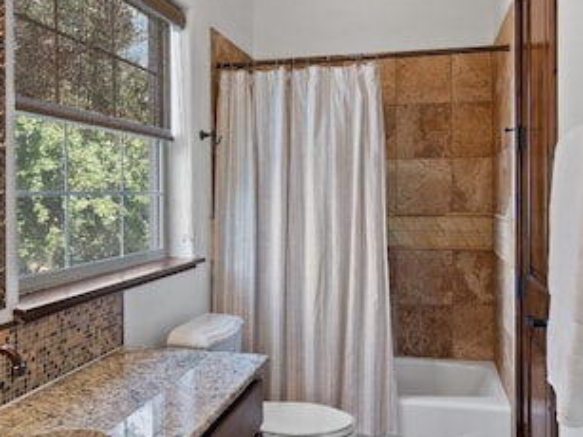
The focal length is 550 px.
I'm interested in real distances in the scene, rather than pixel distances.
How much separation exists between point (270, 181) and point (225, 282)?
0.54 meters

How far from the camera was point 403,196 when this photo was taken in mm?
3158

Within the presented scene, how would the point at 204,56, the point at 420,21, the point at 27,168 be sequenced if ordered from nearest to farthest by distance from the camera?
the point at 27,168 < the point at 204,56 < the point at 420,21

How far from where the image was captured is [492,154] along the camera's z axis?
9.83 ft

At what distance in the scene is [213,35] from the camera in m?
2.73

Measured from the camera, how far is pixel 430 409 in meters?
2.65

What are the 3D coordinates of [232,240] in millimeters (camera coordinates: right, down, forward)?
(-290, 104, 2729)

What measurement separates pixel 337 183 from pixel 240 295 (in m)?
0.73

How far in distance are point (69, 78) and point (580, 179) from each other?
154 centimetres

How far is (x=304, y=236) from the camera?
8.97ft

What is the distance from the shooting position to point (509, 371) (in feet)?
8.32

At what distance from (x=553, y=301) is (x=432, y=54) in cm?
202

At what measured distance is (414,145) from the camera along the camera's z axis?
10.2ft

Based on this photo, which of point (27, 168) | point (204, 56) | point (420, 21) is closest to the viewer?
point (27, 168)

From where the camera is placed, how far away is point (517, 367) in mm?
2296

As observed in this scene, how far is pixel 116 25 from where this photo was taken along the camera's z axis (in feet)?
6.77

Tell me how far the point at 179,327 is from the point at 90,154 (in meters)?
0.76

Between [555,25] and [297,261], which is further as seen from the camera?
[297,261]

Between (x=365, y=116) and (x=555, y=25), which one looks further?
(x=365, y=116)

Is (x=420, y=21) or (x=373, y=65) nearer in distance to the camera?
(x=373, y=65)

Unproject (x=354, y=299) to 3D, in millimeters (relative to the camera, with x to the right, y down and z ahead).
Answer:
(301, 384, 2666)

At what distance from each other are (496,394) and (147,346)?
5.72ft

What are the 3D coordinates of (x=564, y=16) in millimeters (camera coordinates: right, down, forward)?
(791, -587, 1570)
